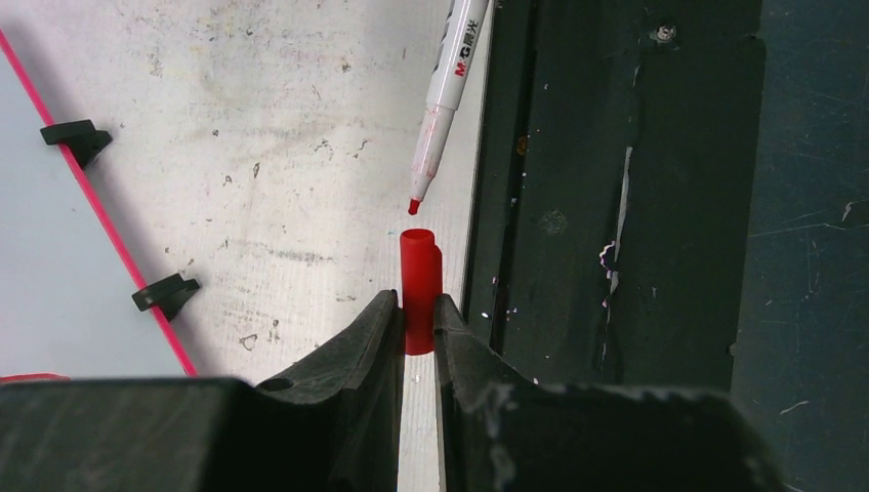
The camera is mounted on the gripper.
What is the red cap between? The gripper's two fingers
Tell me the width of the red marker cap at [418, 288] in the real world. 13 millimeters
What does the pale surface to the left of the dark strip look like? It is whitish and covered with dark specks, scuffs and smudges.
Give the true size of the red marker cap at [418, 288] along its longest axis. 41 millimeters
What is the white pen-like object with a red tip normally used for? Writing
